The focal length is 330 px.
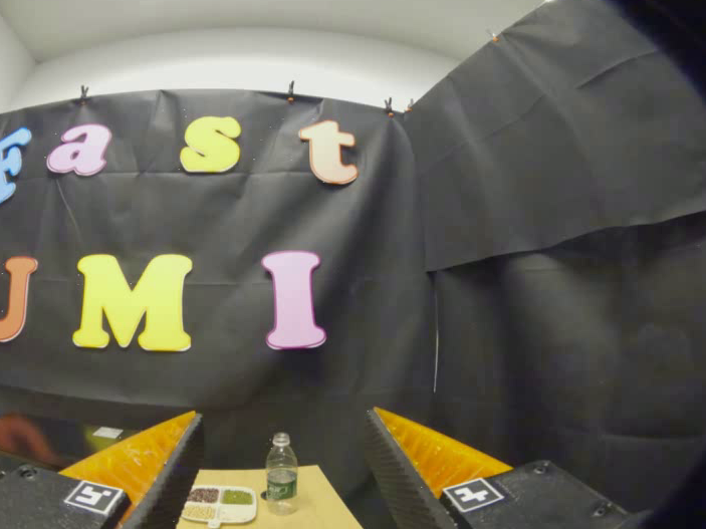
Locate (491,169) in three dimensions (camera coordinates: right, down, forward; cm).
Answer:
(38.0, -28.4, 77.5)

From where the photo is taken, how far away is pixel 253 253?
0.886 meters

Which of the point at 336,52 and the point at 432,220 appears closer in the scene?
the point at 432,220

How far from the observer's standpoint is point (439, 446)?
0.334 ft

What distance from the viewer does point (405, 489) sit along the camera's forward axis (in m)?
0.079

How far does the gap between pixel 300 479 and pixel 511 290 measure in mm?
720

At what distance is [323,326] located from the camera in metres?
0.907

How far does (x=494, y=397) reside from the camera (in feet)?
2.307

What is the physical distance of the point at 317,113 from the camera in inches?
42.19

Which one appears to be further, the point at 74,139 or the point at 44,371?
the point at 74,139

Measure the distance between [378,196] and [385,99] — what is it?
58.1 centimetres

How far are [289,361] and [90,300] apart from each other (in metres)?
0.599

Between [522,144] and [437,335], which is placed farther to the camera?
[437,335]

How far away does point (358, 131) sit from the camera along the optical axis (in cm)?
108.9

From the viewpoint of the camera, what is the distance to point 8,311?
20.02 inches

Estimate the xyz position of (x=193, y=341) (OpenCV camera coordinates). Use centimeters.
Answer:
(-42.1, 23.5, 76.8)

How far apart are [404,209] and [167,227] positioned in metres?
0.741

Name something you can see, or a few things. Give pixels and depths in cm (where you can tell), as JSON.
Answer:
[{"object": "water bottle", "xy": [281, 474]}, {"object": "small divided dish", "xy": [219, 504], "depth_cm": 44.1}]
